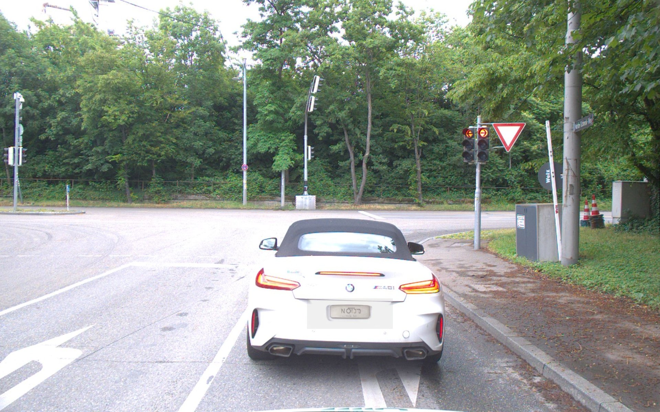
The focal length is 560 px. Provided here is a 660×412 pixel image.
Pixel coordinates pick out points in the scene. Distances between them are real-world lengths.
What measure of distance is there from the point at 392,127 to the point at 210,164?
14.9 meters

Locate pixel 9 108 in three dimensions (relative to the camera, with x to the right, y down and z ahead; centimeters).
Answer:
(-2204, -608, 3751)

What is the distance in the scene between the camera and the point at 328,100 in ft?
134

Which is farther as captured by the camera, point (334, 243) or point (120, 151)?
point (120, 151)

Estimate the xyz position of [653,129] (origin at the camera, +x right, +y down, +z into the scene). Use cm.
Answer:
(1032, -225, 1799)

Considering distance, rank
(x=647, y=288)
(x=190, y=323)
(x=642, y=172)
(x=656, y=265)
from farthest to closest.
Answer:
(x=642, y=172)
(x=656, y=265)
(x=647, y=288)
(x=190, y=323)

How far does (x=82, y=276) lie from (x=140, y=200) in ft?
103

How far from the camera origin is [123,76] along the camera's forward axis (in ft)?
117

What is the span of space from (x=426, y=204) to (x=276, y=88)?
13.7 meters

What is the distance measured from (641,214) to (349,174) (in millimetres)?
24079

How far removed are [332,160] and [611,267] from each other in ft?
113

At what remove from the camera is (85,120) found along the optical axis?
39.9 meters

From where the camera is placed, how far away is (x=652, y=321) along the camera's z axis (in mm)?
6617

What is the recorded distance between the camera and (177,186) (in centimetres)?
4072

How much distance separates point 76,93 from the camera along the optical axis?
120 ft

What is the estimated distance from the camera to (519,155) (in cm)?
4165

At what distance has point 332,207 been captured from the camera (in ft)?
130

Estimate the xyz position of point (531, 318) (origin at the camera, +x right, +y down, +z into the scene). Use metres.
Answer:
(2.45, 1.38, 6.92)

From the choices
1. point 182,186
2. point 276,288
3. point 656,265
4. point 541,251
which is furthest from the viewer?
point 182,186

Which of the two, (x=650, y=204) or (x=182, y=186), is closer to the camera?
(x=650, y=204)

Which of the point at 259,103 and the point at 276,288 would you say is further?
the point at 259,103

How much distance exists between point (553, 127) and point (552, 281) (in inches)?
1402

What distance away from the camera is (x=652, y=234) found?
53.4ft
